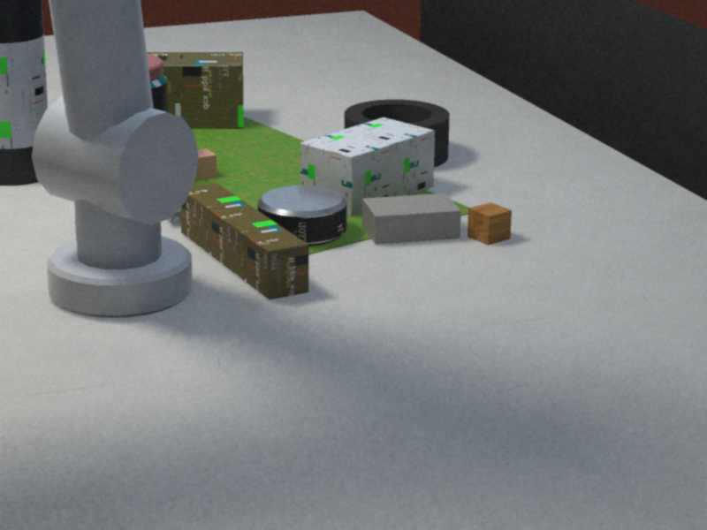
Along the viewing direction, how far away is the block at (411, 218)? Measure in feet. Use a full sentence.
Looking through the camera, the block at (411, 218) is about 5.4 ft away.

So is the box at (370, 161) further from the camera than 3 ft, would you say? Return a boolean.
true

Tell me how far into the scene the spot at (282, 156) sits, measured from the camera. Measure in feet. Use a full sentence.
The spot at (282, 156) appears at a camera distance of 6.3 ft.

